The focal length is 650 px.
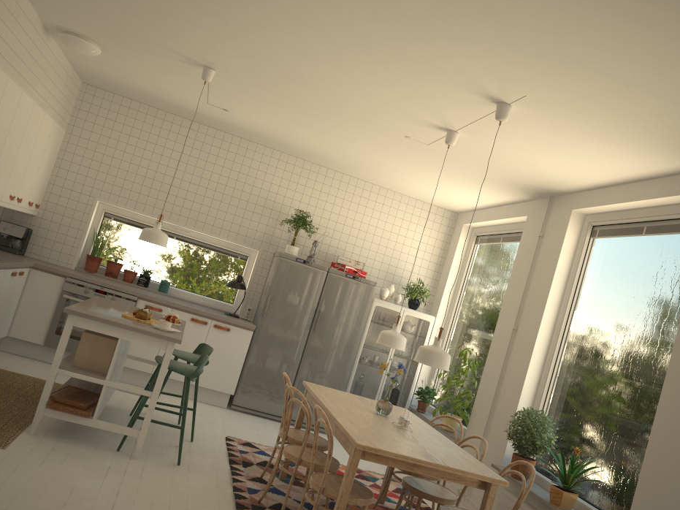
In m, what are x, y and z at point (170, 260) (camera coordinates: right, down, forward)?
(-1.94, 0.06, 7.43)

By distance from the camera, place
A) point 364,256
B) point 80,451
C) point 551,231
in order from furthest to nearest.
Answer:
point 364,256, point 551,231, point 80,451

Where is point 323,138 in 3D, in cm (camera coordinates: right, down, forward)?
(-16, -113, 628)

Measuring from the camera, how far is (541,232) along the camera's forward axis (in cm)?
580

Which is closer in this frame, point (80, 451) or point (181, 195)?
point (80, 451)

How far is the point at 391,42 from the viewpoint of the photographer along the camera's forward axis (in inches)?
143

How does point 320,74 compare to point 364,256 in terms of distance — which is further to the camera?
point 364,256

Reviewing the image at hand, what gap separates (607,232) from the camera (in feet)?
17.0

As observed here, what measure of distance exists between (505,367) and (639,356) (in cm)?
149

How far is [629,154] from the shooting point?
4.21 metres

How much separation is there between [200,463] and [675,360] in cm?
329

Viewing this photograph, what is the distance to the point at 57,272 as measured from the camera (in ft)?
21.2

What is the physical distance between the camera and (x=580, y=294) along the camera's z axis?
528cm

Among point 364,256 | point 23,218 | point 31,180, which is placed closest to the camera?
point 31,180

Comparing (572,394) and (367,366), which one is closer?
(572,394)

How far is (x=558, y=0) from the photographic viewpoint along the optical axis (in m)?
2.70

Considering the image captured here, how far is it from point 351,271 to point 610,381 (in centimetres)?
328

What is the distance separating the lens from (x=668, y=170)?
428cm

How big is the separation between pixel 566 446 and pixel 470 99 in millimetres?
2690

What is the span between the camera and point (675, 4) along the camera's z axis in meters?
2.48

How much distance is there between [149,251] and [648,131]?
5.42m

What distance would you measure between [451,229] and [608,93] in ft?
15.0

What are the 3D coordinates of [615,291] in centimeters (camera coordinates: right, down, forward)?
(208, 28, 486)
